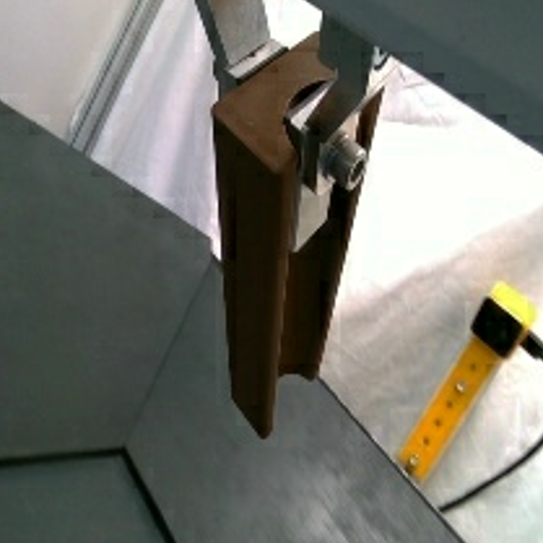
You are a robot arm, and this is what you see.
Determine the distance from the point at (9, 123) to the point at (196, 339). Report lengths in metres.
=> 0.246
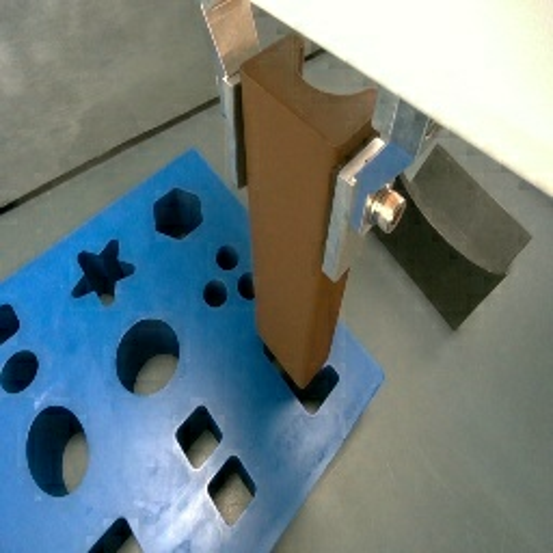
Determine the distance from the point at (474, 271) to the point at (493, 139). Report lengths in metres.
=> 0.247
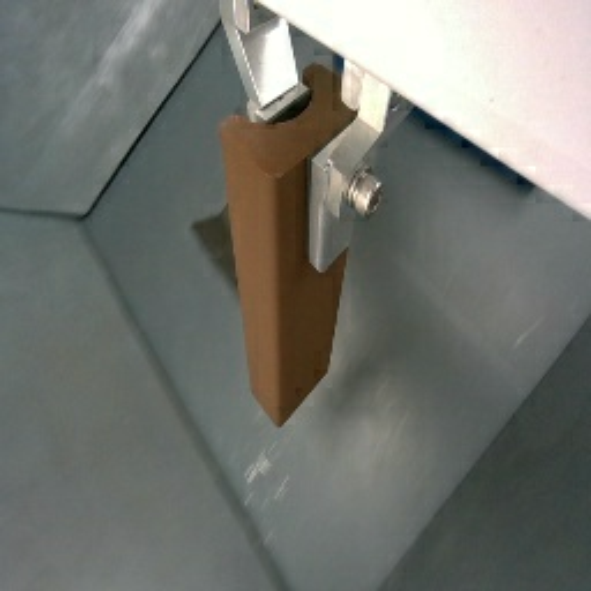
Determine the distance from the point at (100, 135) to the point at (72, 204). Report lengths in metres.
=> 0.083
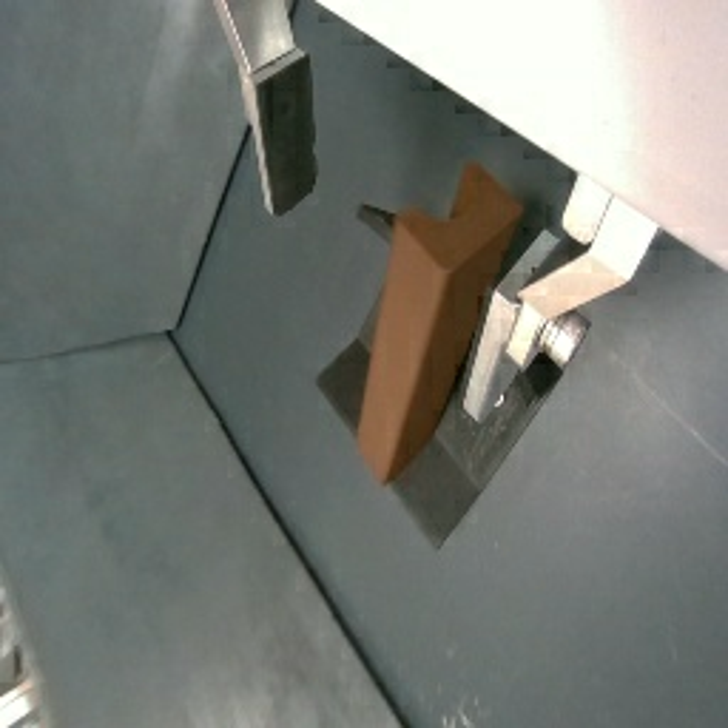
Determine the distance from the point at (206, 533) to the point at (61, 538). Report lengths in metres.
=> 0.130
